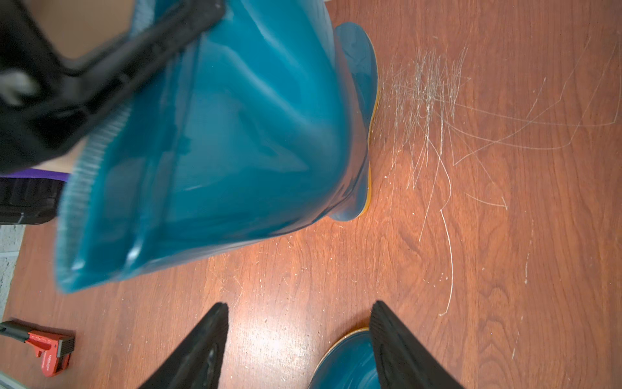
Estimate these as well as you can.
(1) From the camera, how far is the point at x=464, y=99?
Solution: 0.279 m
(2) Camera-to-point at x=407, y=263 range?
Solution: 0.271 m
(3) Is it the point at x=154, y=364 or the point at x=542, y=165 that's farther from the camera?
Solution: the point at x=154, y=364
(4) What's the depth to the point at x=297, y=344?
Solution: 0.294 m
